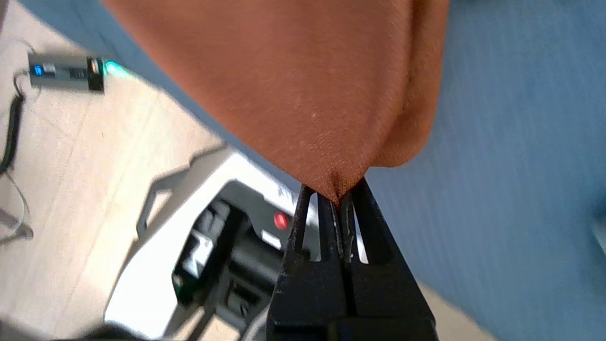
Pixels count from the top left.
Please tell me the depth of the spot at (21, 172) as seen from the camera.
106 cm.
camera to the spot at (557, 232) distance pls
19 cm.
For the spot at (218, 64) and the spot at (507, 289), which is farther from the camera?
The spot at (507, 289).
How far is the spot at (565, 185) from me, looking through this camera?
18 cm.
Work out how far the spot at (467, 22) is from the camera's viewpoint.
18 cm.
